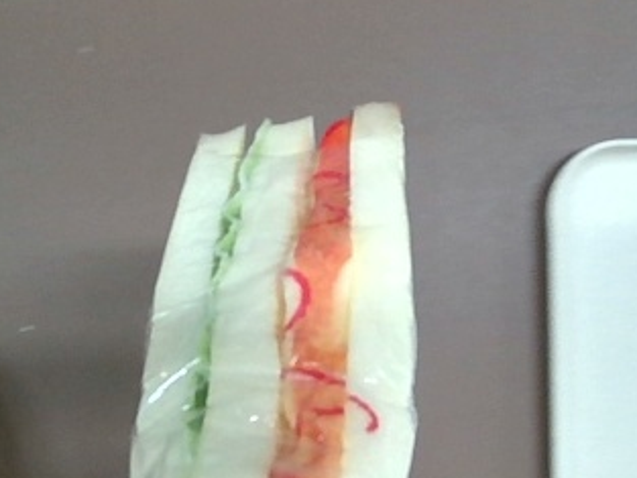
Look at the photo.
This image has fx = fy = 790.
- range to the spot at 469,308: 39.2 centimeters
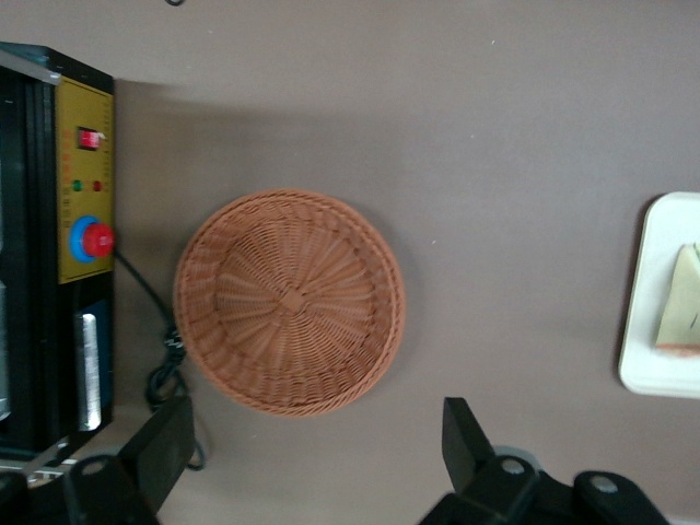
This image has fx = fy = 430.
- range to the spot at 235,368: 57.4 centimeters
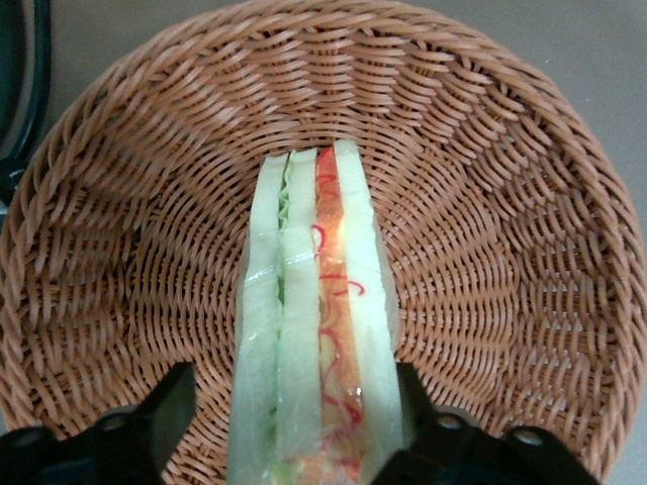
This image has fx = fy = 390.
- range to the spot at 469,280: 21.2 centimeters
